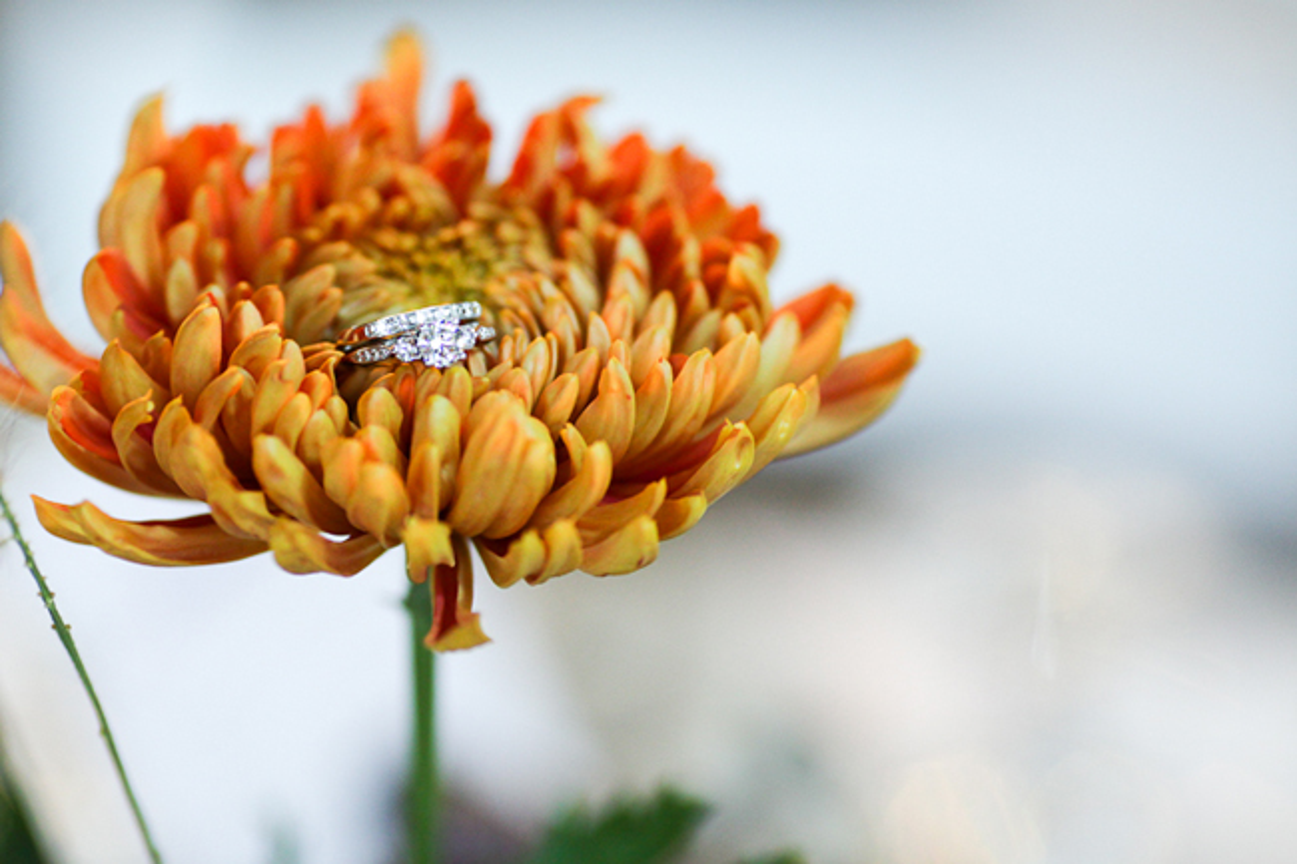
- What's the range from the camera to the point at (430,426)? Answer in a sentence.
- The camera is 5.6 in from the point at (430,426).
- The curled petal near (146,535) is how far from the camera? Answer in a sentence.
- The curled petal near (146,535) sits about 5.6 in away.
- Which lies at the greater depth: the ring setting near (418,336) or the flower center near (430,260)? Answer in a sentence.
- That would be the flower center.
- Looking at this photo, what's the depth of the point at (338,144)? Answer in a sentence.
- It's about 7.2 in away.
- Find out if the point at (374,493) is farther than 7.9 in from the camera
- no
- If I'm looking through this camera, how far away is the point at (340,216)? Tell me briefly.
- Around 7.0 in.
